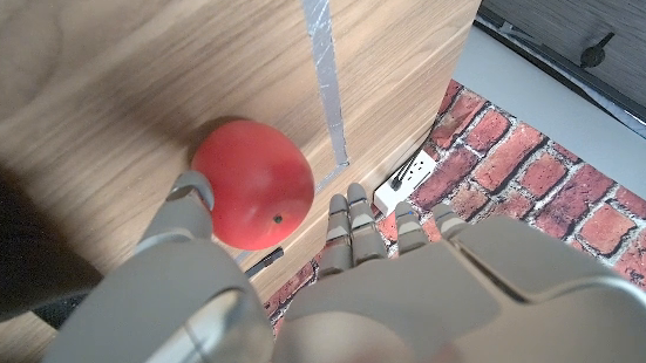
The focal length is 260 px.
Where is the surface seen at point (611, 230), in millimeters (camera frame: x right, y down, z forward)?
(531, 83, 456)

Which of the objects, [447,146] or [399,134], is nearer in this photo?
[399,134]

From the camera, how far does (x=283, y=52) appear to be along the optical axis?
0.171 meters

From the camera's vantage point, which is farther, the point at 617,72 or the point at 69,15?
the point at 617,72

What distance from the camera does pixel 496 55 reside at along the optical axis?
4.689 ft

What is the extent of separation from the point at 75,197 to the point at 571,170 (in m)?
0.729

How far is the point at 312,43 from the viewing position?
0.182 metres

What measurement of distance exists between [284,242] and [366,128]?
0.657 ft

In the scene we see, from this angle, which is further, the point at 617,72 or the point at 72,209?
the point at 617,72

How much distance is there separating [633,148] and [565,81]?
0.399m

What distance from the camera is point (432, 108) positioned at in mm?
436

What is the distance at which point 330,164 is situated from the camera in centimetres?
32.2

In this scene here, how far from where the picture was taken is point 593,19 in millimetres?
1058

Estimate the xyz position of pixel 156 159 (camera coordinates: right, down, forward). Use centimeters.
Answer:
(-10.0, -1.2, 16.2)

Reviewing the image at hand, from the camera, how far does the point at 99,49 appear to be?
0.369 feet

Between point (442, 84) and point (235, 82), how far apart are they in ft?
1.106

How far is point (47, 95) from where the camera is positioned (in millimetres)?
111

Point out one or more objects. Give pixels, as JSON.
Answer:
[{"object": "red ball", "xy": [252, 199]}]
